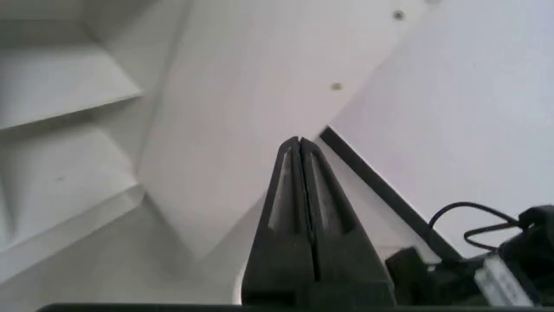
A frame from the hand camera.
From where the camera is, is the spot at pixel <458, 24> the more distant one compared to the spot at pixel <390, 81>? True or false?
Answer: False.
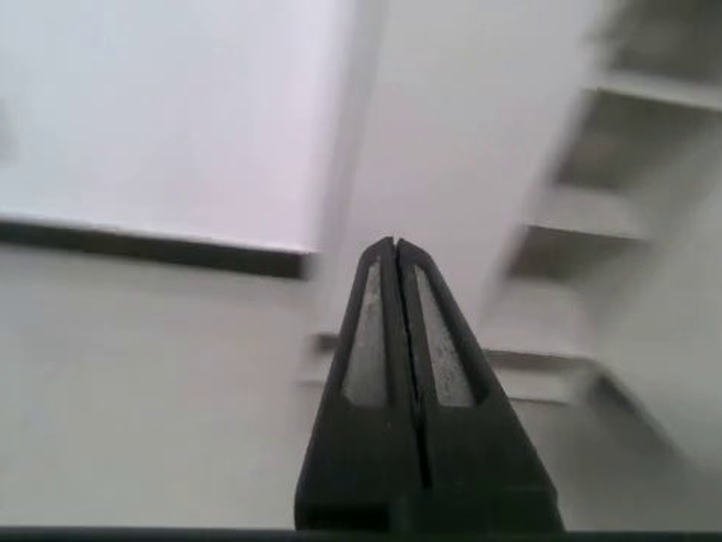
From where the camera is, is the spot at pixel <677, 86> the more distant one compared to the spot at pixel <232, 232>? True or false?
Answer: False.
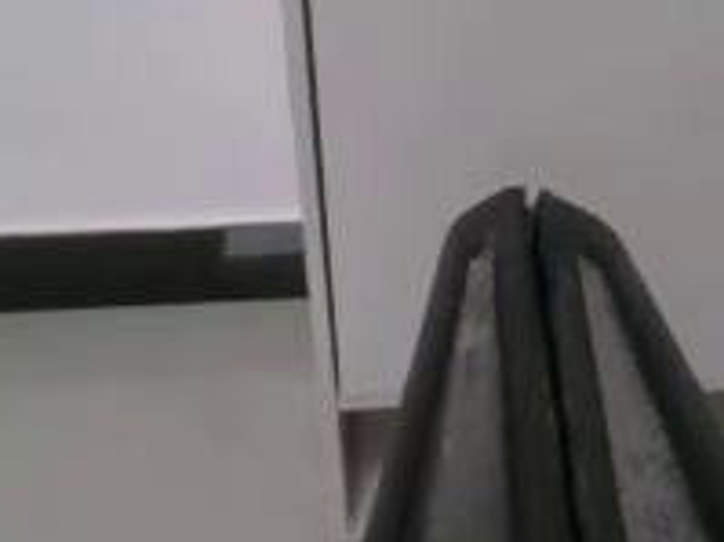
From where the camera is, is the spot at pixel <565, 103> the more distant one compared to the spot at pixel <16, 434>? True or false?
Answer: False.
